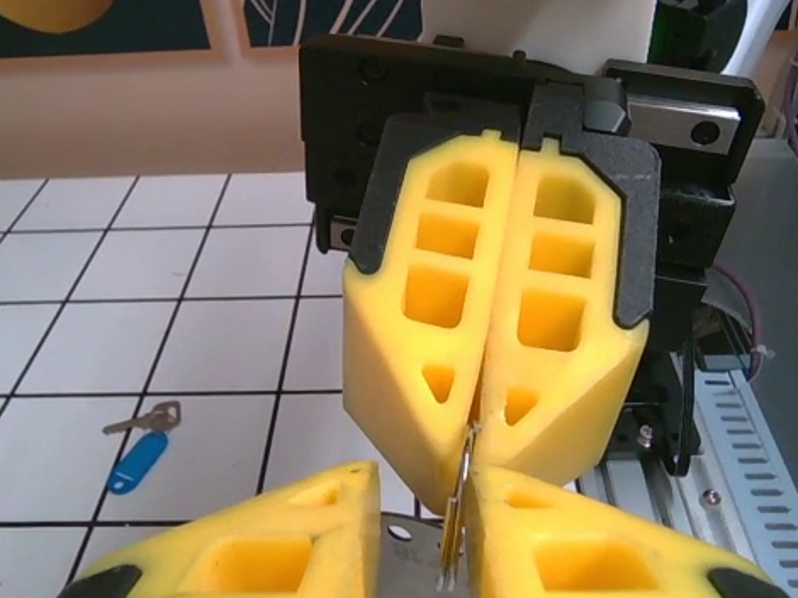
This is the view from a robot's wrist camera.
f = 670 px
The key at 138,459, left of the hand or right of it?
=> left
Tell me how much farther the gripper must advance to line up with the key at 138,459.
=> 0.27 m
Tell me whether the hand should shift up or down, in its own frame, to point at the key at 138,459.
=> down
